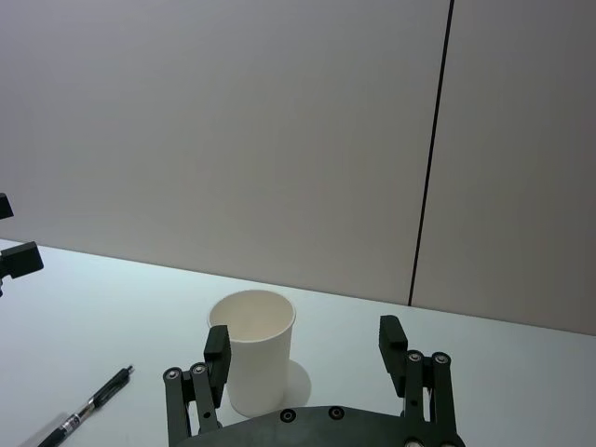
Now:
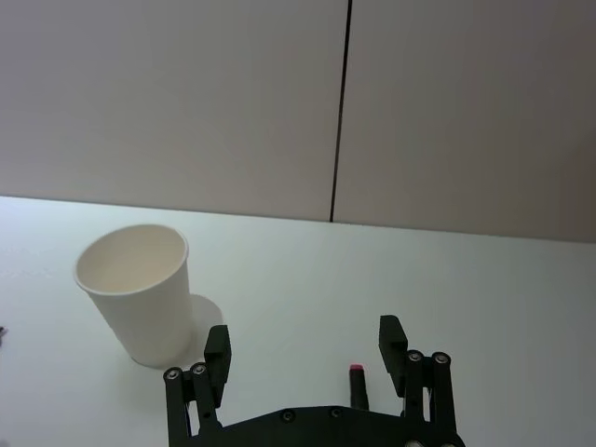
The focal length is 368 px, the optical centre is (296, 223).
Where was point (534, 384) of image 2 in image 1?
out of view
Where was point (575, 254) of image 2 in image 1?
out of view
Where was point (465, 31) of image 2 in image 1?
[533, 132]
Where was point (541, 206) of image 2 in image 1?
out of view
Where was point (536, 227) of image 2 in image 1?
out of view
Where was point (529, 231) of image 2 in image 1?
out of view
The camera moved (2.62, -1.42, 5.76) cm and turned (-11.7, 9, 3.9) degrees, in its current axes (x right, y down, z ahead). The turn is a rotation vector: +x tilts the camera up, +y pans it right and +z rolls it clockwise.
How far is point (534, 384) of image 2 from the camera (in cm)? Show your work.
Same point in image 1: out of view, so can't triangulate
Estimated depth ~ 35.3 cm
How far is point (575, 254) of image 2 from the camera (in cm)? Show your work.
Same point in image 1: out of view, so can't triangulate
Estimated depth ~ 48.7 cm
